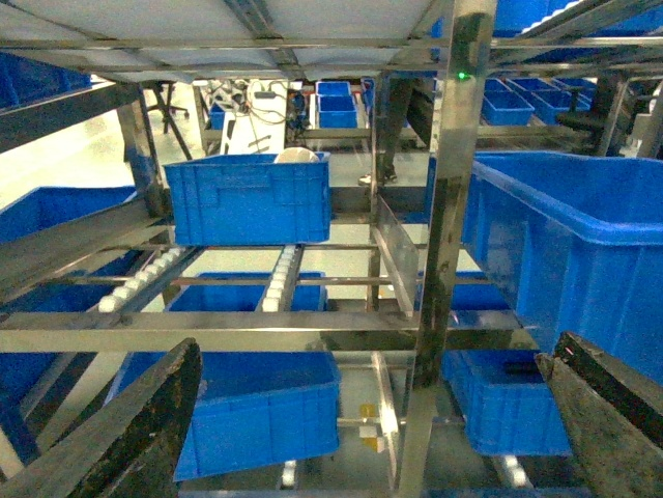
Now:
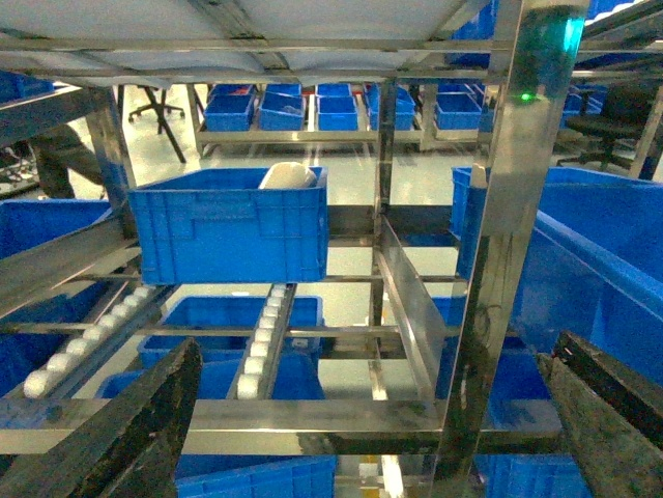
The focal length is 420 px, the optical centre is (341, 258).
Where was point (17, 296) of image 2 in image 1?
[70, 255]
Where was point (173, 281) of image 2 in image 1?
[201, 243]
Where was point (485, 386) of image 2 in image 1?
[448, 294]
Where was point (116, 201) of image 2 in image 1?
[142, 186]
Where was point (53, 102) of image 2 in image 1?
[92, 95]
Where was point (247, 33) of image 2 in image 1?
[268, 34]
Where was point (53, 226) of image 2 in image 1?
[84, 208]
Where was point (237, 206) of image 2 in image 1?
[255, 178]
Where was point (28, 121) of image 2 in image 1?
[78, 110]
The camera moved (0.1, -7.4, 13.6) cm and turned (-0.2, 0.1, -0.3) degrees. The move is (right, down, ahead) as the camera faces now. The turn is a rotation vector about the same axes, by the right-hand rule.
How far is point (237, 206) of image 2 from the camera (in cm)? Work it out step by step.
Match in image 1: (255, 178)
Lens distortion: small
Without the rotation = (255, 178) rotated by (0.2, -0.1, 0.3) degrees = (255, 176)
Shift in y = 176 − 206 = -30 px
Pixels from centre = 176 − 258 = -82 px
Depth = (focal length × move down − pixels from centre × move ahead) ÷ shift = (420 × (-7.4) − (-82) × 13.6) ÷ (-30) = (-3108 − (-1115.2)) ÷ (-30) = -1992.8 ÷ (-30) = 66.4 cm
